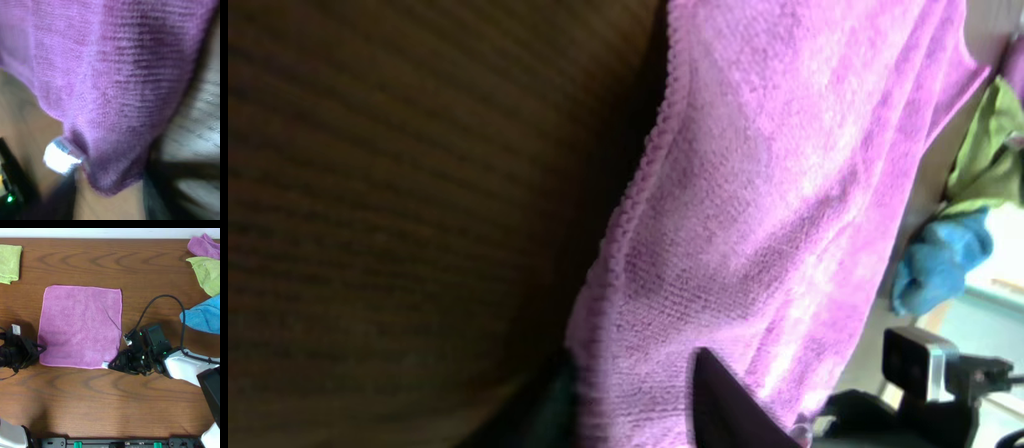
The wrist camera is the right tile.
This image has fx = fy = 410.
camera to the cloth near (x=774, y=186) distance pls
Answer:
14.3 centimetres
Range to the surface at (x=273, y=135)?
Answer:
5.1 centimetres
Based on this photo, what's the distance between the surface at (x=516, y=52) and the cloth near (x=774, y=186)?
Answer:
10.4 centimetres
Tell me how far it is between the surface at (x=573, y=200) and the surface at (x=273, y=135).
Answer:
5.1 centimetres
